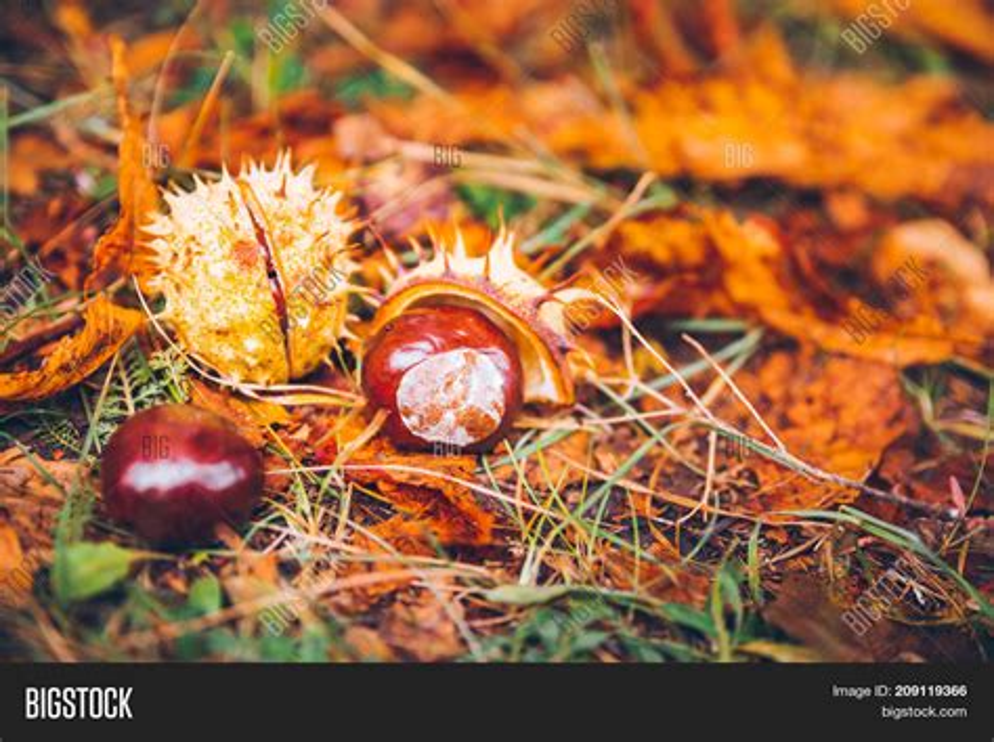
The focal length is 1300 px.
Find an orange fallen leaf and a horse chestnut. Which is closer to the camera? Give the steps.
Orange fallen leaf: at (128, 187), depth ~ 30.7 cm
Horse chestnut: at (179, 474), depth ~ 26.1 cm
Depths: 26.1 < 30.7
Closer to the camera: horse chestnut
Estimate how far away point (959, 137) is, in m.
0.402
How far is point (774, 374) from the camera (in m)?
0.343
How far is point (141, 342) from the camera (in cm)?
30.9
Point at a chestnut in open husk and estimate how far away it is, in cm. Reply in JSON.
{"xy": [443, 378], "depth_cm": 28.5}
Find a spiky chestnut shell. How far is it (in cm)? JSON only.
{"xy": [254, 271], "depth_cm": 28.0}
